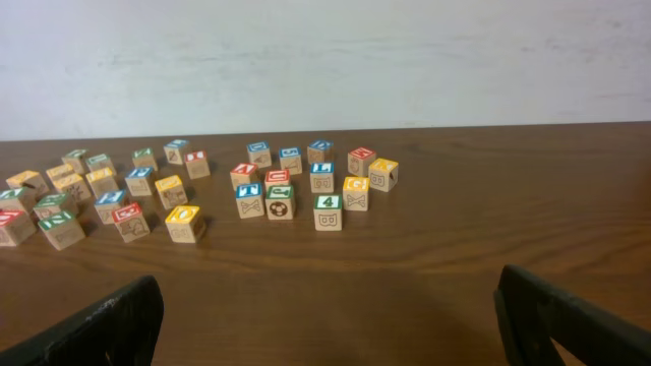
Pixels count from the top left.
Query: Scanning the image from right to left, is the cube near (x=382, y=169) passed before the block near (x=184, y=222)?
Options: yes | no
Result: yes
Query: The arm nudges the cube near (x=382, y=169) directly toward the block near (x=184, y=222). In which image direction does the cube near (x=382, y=169) move, left or right?
Options: right | left
Result: left
